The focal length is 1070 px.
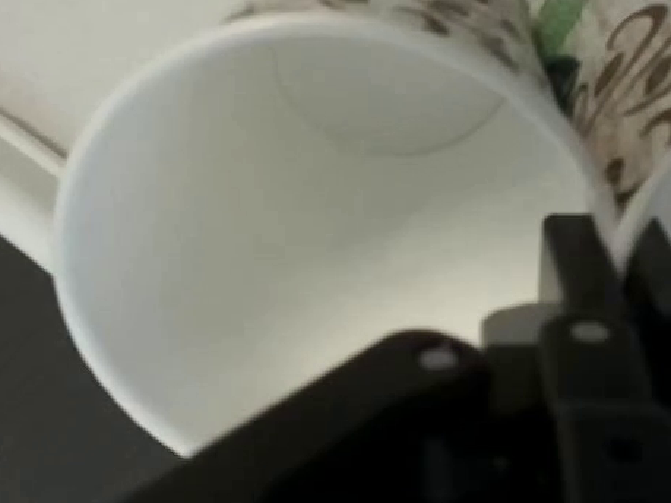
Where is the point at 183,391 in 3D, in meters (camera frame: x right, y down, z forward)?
(-0.025, 0.023, 0.186)

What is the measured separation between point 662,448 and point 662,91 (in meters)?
0.084

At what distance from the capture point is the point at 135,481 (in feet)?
0.964

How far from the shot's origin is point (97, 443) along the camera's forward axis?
0.290 m

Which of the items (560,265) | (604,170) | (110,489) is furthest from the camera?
(110,489)

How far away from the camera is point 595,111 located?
189 mm

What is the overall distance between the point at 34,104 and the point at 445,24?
0.146 metres

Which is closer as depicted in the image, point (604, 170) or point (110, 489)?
point (604, 170)

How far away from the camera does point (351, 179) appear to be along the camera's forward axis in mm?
265

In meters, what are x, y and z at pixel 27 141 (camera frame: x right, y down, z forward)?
(-0.075, -0.027, 0.267)

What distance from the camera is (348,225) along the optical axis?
0.808 feet

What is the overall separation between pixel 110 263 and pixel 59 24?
113 mm

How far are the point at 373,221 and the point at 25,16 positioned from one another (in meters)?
0.102

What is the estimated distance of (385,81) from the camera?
0.270 m

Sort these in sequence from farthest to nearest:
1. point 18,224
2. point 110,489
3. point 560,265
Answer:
1. point 110,489
2. point 18,224
3. point 560,265

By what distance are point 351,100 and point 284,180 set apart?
3.8 cm

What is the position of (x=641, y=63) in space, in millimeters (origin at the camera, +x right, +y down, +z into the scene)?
(52, -32, 179)

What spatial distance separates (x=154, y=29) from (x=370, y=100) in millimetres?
57

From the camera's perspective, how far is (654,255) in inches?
5.93

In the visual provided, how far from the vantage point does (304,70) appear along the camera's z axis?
0.885 feet

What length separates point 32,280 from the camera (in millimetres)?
272

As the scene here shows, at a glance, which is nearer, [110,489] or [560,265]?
[560,265]
